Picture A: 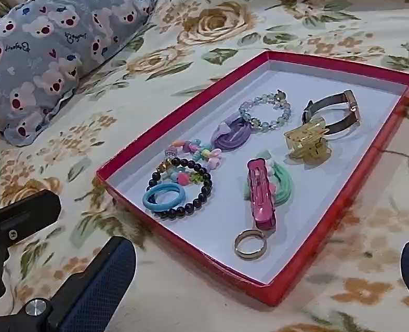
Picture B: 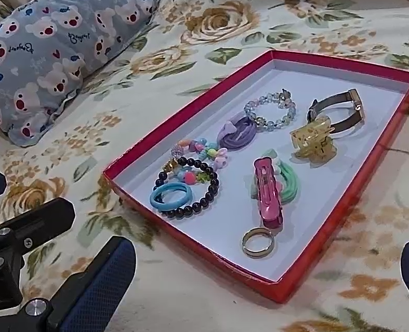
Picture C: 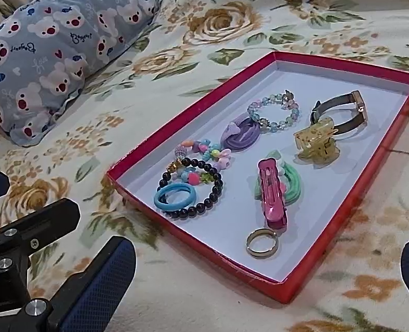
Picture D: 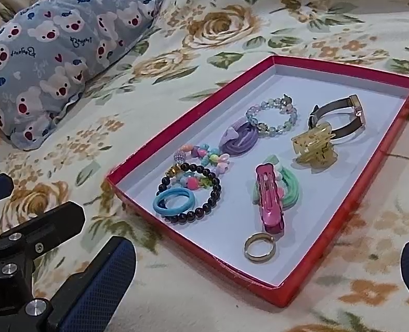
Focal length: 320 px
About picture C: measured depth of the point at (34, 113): 0.595 metres
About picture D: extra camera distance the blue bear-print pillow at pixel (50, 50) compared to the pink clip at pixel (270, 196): 0.372 metres
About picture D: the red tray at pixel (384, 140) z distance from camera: 0.238 metres
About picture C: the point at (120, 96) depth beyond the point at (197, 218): 0.318 metres
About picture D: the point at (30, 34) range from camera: 0.595 metres
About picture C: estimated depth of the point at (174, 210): 0.270 metres
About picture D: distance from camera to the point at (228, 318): 0.182 metres
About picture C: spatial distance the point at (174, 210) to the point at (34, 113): 0.486 metres
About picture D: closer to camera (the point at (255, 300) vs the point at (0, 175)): the point at (255, 300)
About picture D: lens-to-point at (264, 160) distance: 0.282 metres
